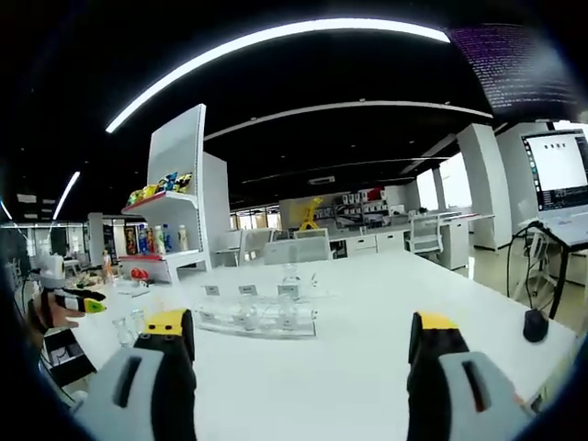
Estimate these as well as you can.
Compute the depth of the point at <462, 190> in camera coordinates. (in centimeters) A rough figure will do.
The depth of the point at <462, 190> is 397 centimeters.
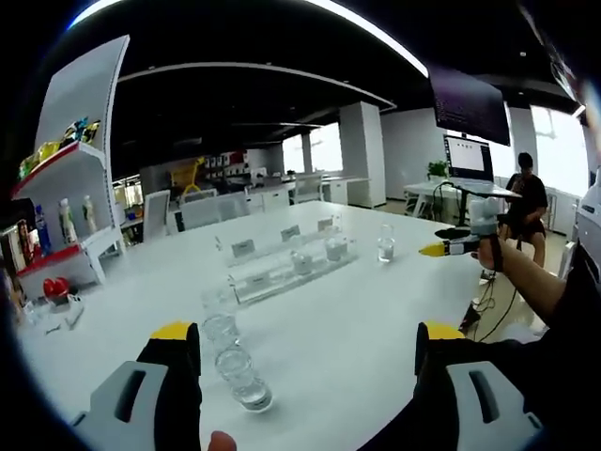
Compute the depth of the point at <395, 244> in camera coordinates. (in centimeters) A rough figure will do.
The depth of the point at <395, 244> is 60 centimeters.
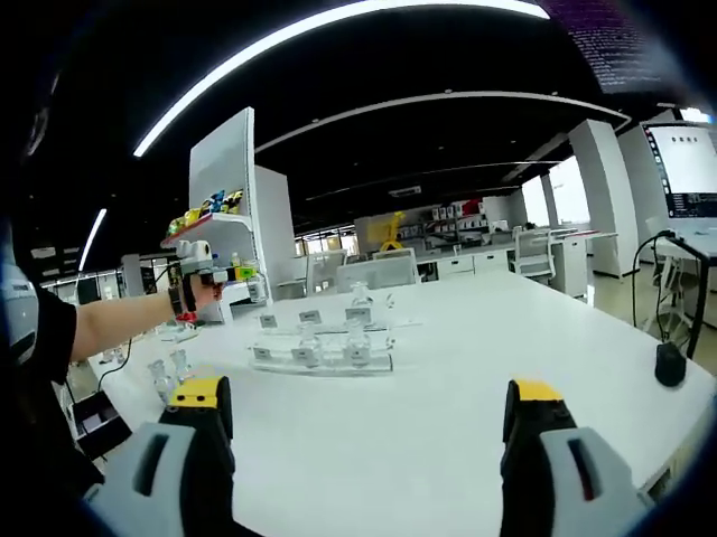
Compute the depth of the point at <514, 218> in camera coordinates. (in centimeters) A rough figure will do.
The depth of the point at <514, 218> is 532 centimeters.
